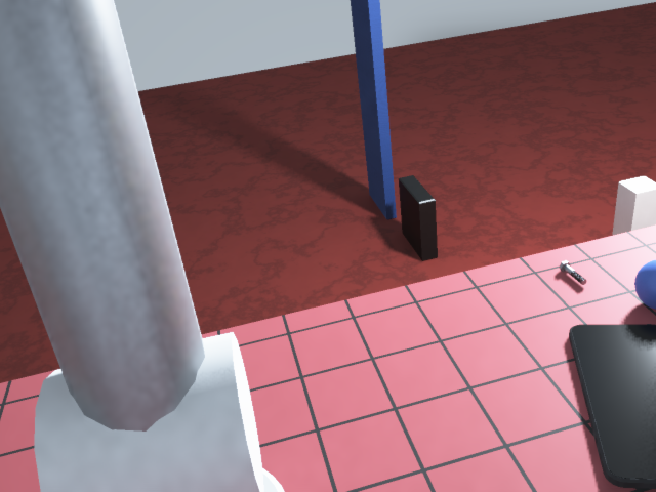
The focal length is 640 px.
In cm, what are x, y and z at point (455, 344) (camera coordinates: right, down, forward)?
(10.5, 8.1, 52.2)

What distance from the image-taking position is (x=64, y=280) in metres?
0.26

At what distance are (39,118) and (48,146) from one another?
0.01 m

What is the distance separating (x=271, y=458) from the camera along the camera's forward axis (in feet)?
1.46

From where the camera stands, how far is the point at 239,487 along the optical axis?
297mm

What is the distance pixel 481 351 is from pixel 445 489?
137 mm

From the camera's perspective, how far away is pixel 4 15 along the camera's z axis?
0.22m

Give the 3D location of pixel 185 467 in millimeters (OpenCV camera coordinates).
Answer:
(-63, 98, 286)

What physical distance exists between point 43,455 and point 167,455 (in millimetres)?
52

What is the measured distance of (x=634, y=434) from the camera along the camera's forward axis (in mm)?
411

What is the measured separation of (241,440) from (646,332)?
355 mm

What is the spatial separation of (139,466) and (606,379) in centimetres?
33.2

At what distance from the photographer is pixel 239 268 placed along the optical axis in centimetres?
237.7

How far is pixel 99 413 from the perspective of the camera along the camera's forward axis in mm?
283

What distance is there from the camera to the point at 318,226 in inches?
101.62

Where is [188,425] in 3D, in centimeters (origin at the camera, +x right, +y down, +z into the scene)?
(-6.2, 8.0, 28.7)

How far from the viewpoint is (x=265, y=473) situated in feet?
1.29
